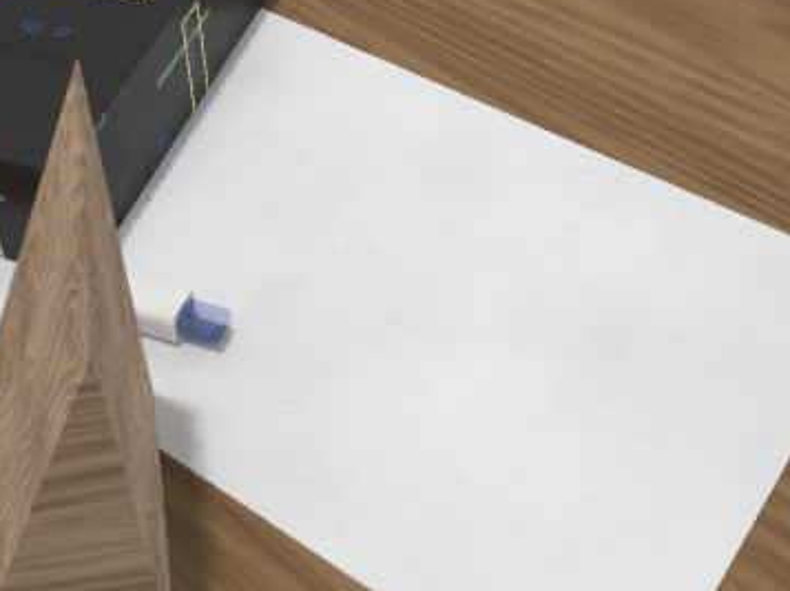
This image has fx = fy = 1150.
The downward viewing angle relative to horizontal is 50 deg.
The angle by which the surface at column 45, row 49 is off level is 0 deg.
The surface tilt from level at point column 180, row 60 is 90 deg.
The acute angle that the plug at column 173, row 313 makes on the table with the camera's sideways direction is 19 deg.
